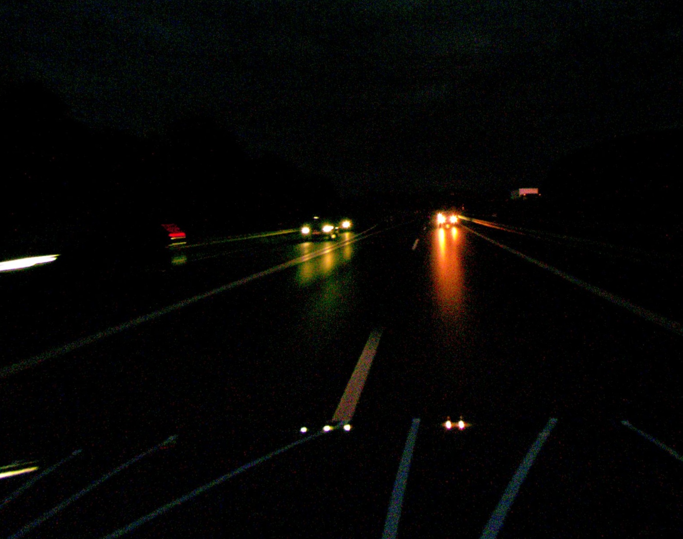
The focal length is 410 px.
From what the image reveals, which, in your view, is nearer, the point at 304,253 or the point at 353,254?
the point at 353,254

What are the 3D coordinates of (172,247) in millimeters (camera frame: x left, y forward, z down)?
(4148, 11106, -602)

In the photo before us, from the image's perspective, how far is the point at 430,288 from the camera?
339 inches

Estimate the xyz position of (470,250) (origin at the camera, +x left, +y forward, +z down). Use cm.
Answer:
(-514, 1585, -72)

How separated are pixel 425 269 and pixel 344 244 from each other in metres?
10.7

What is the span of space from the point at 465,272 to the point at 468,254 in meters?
4.39

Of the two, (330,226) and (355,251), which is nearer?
(355,251)

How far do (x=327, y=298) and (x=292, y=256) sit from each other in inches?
350

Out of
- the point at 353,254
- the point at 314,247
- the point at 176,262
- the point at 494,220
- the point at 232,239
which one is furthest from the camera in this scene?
the point at 494,220

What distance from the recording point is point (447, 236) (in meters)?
24.1

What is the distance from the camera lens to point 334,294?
8762 mm

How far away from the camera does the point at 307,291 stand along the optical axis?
9.26 m

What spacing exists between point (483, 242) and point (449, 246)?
6.83 ft

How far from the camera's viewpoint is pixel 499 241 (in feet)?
61.8

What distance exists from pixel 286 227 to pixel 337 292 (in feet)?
99.9

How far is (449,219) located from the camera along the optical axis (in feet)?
141

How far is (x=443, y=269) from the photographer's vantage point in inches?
447

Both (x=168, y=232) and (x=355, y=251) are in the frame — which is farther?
(x=355, y=251)

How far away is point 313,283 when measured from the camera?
33.6 feet

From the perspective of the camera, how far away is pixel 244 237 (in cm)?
2463

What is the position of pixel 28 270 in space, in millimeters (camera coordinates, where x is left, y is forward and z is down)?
(4923, 7592, -53)

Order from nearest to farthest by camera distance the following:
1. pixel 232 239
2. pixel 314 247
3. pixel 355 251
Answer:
pixel 355 251 < pixel 314 247 < pixel 232 239

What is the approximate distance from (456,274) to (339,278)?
3.04 metres
